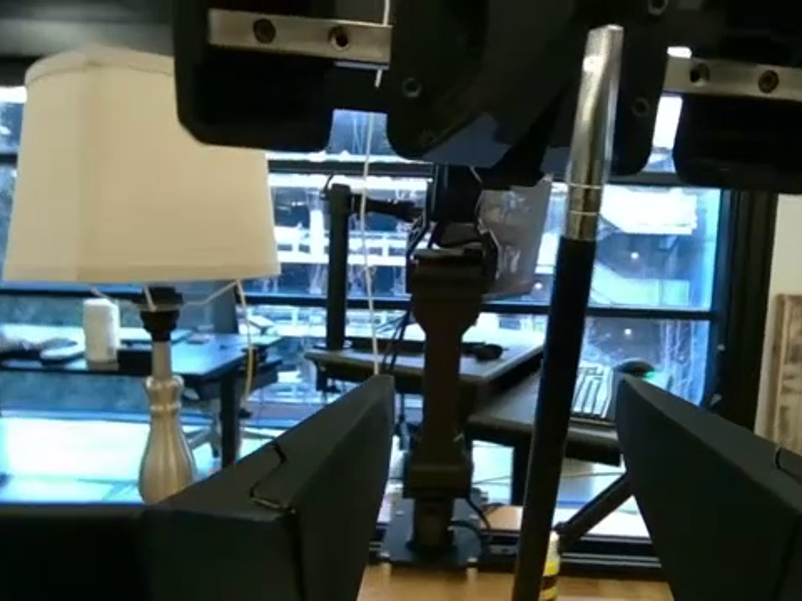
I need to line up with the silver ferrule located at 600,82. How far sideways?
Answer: right: 1.3 cm
